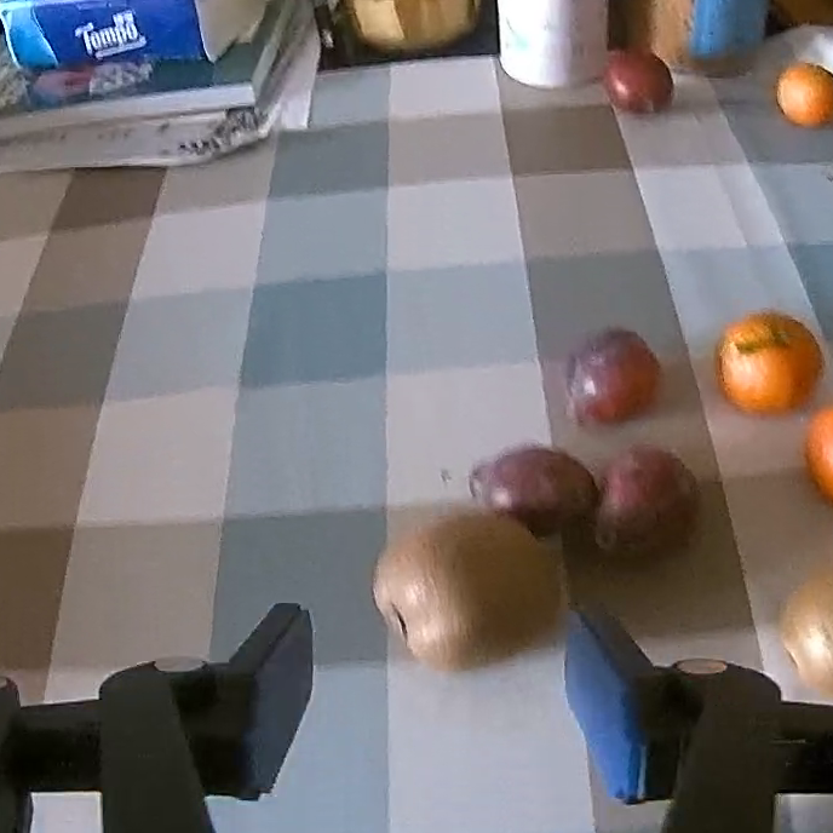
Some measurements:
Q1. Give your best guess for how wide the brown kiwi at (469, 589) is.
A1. Roughly 0.056m

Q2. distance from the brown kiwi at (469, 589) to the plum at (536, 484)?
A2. Roughly 0.050m

